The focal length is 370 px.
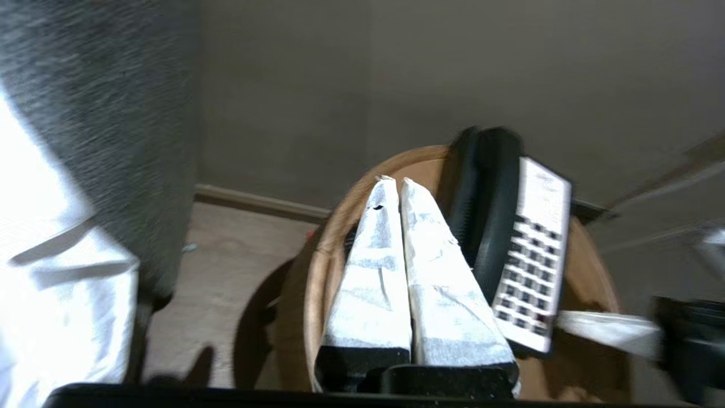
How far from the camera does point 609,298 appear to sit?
46.7 centimetres

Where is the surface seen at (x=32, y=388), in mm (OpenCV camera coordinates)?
(-194, 104, 211)

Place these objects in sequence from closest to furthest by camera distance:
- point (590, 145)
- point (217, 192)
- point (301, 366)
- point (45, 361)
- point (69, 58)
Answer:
point (69, 58) → point (45, 361) → point (301, 366) → point (590, 145) → point (217, 192)

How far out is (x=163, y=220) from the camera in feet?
1.399

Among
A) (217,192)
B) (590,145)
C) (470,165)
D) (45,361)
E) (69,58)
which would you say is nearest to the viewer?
(69,58)

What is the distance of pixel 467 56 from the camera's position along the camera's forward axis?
0.429m

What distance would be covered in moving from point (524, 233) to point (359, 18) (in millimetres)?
285

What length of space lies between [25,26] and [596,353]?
1.845 feet

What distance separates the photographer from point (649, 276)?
3.096 feet

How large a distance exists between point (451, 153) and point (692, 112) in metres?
0.368

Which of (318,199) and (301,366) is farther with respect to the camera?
(318,199)

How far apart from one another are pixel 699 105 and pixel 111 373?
707mm

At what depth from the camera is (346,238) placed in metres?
0.349

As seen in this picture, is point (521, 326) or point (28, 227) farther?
point (521, 326)

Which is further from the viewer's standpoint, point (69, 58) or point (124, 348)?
point (124, 348)

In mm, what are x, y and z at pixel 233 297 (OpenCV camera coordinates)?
(-323, 216, 899)

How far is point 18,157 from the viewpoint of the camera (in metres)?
0.156

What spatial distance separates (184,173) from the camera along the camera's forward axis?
51.7cm

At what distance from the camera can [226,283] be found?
0.901 m

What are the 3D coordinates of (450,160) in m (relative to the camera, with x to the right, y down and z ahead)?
(0.096, -0.055, 0.412)

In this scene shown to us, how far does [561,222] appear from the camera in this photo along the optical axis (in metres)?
0.407

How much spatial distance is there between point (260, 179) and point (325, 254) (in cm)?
47.9

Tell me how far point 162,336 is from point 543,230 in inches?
32.04
